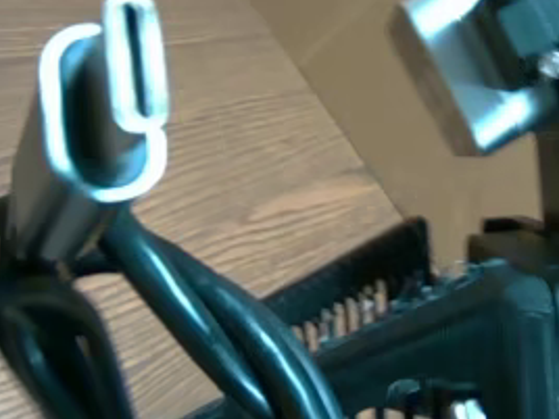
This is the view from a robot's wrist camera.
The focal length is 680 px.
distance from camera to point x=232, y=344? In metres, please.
~0.090 metres
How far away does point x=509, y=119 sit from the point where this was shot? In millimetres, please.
~148 millimetres
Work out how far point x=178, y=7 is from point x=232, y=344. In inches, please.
~30.2 inches
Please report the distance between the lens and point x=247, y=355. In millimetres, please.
~89 millimetres
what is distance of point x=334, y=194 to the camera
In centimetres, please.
~80.4 centimetres
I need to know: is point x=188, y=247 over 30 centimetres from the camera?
Yes
